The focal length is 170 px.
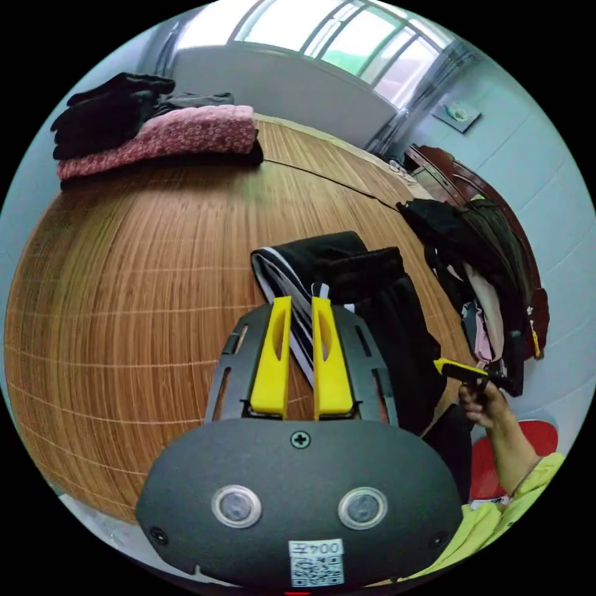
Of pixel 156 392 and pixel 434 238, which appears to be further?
pixel 434 238

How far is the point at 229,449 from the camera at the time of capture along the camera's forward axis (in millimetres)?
41

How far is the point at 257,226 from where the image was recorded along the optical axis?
0.317 metres

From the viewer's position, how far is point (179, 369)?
7.08 inches

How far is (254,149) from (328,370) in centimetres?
54.1

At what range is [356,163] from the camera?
31.82 inches

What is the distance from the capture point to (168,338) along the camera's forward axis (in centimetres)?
18.8

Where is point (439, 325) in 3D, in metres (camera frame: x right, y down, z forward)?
(0.442, 0.070, 0.446)

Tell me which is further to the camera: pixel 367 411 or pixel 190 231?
pixel 190 231

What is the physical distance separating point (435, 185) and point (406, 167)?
532mm

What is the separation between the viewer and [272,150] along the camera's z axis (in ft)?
1.611

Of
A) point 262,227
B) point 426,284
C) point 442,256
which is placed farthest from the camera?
point 442,256

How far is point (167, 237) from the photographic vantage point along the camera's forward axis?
0.772 feet

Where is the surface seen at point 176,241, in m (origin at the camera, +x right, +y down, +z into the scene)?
(-0.206, -0.103, 0.240)

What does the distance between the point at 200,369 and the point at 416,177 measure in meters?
2.357

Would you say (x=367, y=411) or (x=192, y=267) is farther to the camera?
(x=192, y=267)

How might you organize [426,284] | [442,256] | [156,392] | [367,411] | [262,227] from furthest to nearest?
[442,256] → [426,284] → [262,227] → [156,392] → [367,411]

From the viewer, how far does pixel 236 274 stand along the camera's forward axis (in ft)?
0.864

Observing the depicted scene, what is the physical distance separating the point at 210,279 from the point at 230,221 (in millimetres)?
133

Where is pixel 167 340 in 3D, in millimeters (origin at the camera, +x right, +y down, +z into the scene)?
(-171, 49, 186)

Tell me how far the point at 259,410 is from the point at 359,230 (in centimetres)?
50.2

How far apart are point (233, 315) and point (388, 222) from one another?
2.105 ft

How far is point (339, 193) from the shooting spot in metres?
0.511
